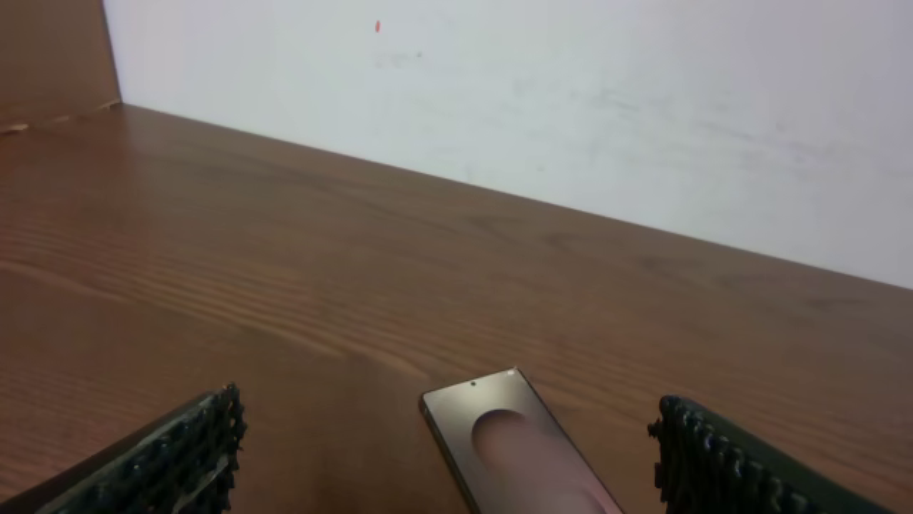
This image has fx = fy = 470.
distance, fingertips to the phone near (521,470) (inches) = 8
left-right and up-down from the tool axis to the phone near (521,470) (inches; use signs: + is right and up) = (1, -6)
